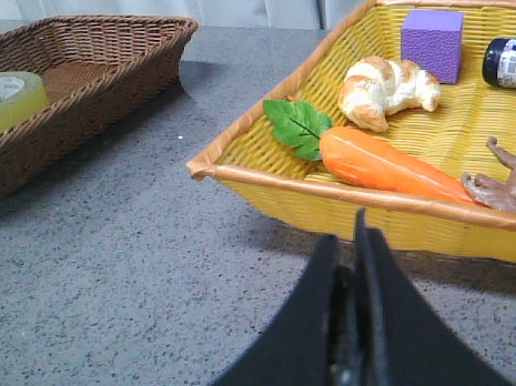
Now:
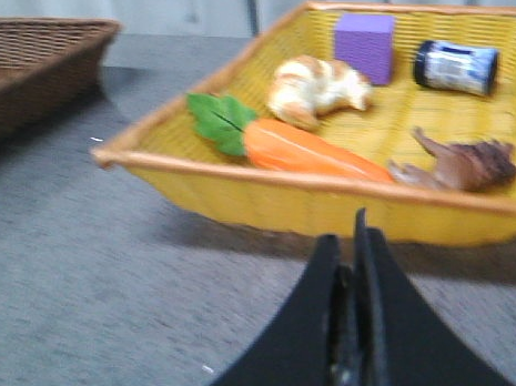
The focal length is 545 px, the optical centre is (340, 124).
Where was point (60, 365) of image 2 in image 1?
[165, 364]
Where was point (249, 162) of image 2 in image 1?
[325, 167]
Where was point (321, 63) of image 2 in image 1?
[390, 64]
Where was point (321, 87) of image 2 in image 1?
[390, 88]
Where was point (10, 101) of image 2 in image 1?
[102, 103]
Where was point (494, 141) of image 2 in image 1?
out of view
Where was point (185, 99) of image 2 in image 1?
[262, 104]
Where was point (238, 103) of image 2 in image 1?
[312, 108]
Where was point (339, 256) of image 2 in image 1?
on the gripper
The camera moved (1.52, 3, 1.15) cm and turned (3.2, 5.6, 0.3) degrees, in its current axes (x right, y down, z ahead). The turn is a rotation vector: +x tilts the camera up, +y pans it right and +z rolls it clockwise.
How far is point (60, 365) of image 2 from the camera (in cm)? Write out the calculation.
Same point in image 1: (165, 364)
Lens distortion: small
With the camera's turn undone = (165, 364) rotated by (-3.2, -5.6, -0.3) degrees = (100, 412)
Disparity in y = 412 - 365 = 47 px
Pixels from centre = 412 - 124 = 288 px
Depth = (focal length * move down - pixels from centre * move ahead) / disparity = (545 * 3 - 288 * 1.15) / 47 = (1635 - 331.2) / 47 = 1303.8 / 47 = 27.7 cm
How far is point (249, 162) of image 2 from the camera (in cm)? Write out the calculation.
Same point in image 1: (325, 167)
Lens distortion: small
With the camera's turn undone = (325, 167) rotated by (-3.2, -5.6, -0.3) degrees = (271, 198)
Disparity in y = 198 - 162 = 36 px
Pixels from centre = 198 - 124 = 74 px
Depth = (focal length * move down - pixels from centre * move ahead) / disparity = (545 * 3 - 74 * 1.15) / 36 = (1635 - 85.1) / 36 = 1549.9 / 36 = 43.1 cm
